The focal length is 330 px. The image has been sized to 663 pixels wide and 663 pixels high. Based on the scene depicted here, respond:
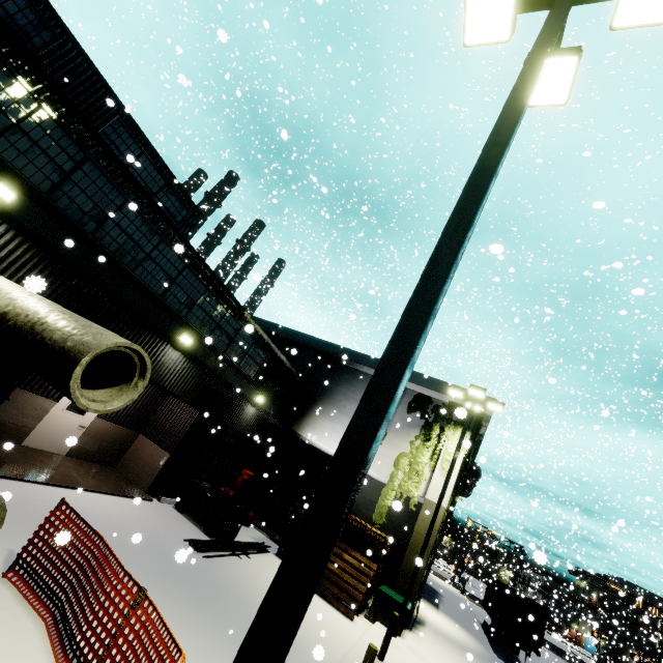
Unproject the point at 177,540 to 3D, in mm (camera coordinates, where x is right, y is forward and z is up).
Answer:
(-4691, 10109, -6366)

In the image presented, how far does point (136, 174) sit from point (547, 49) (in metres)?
12.9

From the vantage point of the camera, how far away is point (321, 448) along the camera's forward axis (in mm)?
21125

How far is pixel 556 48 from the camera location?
180 inches

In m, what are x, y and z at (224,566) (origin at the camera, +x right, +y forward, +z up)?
(-3.29, 10.17, -7.20)

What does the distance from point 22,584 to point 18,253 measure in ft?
21.5

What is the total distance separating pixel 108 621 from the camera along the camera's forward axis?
4.36 meters

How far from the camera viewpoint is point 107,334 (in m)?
4.81

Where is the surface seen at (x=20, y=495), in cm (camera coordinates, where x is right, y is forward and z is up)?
(-722, 769, -381)

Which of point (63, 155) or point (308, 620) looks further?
point (308, 620)

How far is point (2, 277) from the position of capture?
6.90m

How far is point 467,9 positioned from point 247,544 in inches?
614

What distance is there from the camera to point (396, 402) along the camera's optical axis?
81.8 inches

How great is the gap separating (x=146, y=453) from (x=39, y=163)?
1039 cm

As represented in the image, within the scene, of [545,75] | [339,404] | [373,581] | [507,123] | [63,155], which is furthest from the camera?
[339,404]

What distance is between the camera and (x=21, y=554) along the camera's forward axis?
5.28m

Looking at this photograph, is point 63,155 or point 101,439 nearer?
point 63,155

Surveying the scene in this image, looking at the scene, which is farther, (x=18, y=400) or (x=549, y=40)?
(x=18, y=400)

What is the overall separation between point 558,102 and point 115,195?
10.0 metres

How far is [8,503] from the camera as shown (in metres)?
7.13

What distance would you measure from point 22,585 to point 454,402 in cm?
1678

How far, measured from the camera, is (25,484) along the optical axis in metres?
8.32

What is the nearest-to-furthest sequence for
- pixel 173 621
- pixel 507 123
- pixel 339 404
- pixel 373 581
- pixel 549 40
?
1. pixel 507 123
2. pixel 549 40
3. pixel 173 621
4. pixel 373 581
5. pixel 339 404
